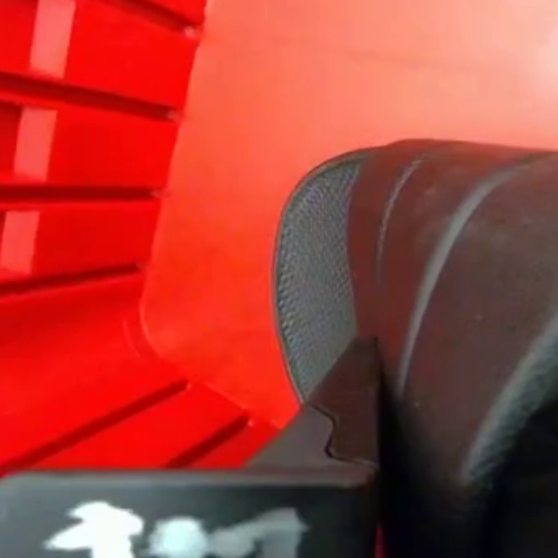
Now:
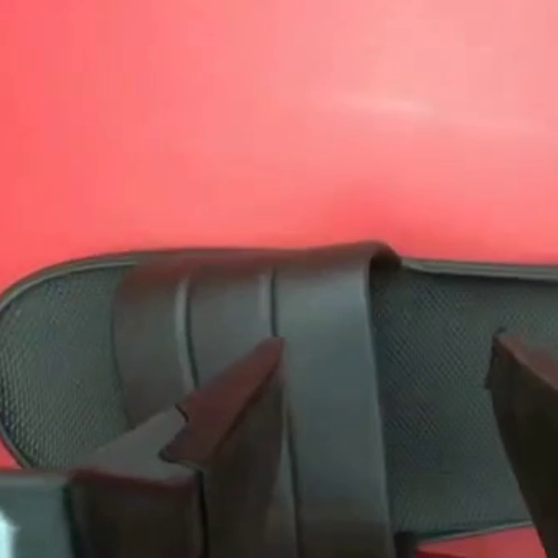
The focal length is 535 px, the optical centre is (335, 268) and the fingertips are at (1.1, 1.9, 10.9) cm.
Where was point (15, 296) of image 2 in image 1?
[305, 185]
